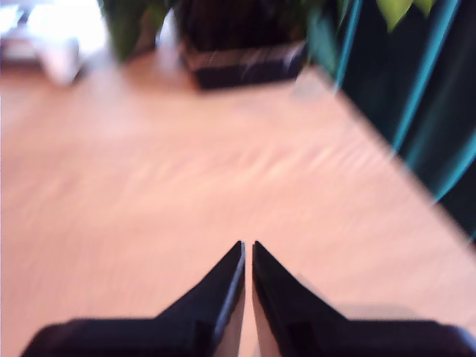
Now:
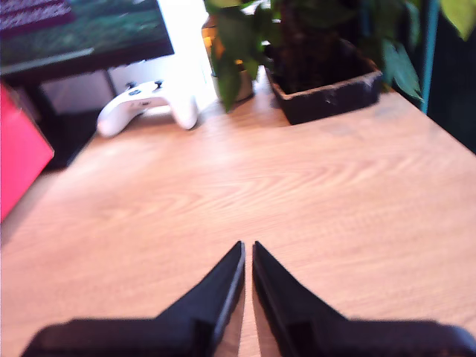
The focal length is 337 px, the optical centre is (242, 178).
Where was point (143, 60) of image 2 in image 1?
out of view
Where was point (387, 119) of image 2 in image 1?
[303, 101]
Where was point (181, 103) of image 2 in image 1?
[59, 48]
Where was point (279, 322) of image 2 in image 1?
on the gripper
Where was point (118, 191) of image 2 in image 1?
out of view
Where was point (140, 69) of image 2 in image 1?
out of view
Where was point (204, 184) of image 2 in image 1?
[86, 163]
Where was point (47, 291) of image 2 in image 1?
out of view
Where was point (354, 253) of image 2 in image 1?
hidden
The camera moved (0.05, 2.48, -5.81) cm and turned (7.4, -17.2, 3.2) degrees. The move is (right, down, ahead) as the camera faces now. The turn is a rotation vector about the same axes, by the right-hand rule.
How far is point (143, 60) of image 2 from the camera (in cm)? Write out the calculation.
Match in image 1: out of view, so can't triangulate
Estimated depth ≈ 40.7 cm
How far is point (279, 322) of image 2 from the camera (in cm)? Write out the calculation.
Match in image 1: it moves with the camera, so can't triangulate
Estimated depth ≈ 8.0 cm
